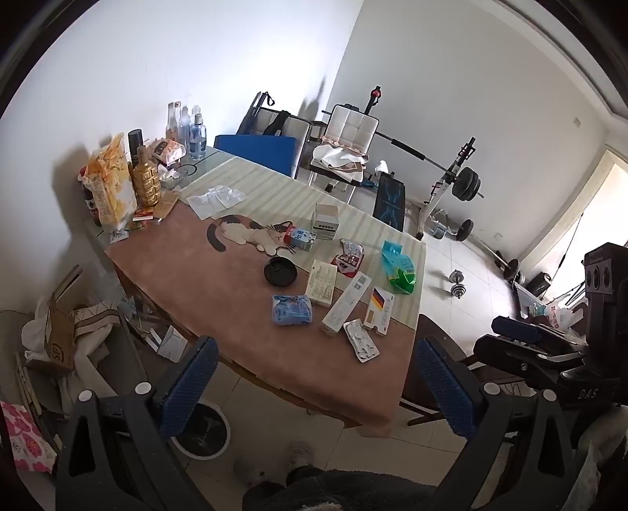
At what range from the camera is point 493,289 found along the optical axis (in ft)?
7.16

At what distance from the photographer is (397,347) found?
603 mm

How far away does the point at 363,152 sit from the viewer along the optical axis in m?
1.88

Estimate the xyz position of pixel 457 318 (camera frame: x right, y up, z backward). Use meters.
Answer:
(1.200, -0.458, -1.748)

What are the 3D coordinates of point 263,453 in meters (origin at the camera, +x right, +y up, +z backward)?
(-0.245, -0.901, -0.862)

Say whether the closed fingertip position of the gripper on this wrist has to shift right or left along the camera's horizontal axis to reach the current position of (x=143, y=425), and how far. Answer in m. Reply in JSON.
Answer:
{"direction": "left", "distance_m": 0.058}

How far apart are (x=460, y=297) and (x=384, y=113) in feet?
6.35

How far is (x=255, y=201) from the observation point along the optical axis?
0.81 meters

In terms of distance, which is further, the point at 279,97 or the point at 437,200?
the point at 437,200

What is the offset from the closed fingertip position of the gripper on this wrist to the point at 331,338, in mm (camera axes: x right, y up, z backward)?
(39, -148, -444)

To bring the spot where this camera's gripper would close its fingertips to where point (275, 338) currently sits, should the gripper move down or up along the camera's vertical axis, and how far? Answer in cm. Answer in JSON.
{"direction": "down", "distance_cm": 13.9}

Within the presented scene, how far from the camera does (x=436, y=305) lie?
1.76m

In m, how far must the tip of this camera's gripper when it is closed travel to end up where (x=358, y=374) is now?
0.47

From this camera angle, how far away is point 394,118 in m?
2.01

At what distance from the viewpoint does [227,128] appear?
1123mm

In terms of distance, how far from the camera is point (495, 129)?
1.62 m

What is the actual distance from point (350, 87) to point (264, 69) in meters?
1.28

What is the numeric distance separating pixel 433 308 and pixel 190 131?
195.7cm

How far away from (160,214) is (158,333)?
0.75 meters

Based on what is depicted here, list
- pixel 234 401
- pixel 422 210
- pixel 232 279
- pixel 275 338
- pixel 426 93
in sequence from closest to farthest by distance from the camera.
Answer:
pixel 275 338 < pixel 232 279 < pixel 234 401 < pixel 426 93 < pixel 422 210

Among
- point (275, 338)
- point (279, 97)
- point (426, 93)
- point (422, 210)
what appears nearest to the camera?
point (275, 338)

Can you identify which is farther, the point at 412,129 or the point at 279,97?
the point at 412,129

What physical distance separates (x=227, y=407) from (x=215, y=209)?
2.984 ft

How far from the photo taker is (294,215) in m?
0.82

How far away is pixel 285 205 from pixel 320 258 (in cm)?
25.2

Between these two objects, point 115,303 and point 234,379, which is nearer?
point 115,303

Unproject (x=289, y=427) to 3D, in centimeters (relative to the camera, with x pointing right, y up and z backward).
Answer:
(-12.8, -80.5, -98.2)
